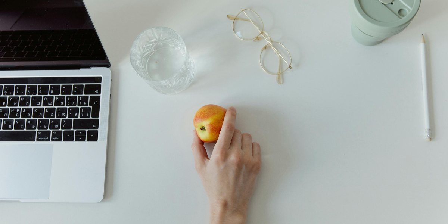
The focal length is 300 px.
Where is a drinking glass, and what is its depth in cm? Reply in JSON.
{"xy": [162, 60], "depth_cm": 51.2}
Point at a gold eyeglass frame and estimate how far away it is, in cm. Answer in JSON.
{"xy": [264, 47], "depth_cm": 52.9}
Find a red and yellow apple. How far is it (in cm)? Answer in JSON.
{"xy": [209, 122], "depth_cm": 48.3}
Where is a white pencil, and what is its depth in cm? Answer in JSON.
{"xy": [425, 90], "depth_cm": 50.1}
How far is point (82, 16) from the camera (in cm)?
47.5
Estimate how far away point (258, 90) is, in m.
0.52
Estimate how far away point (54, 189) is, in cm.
49.9
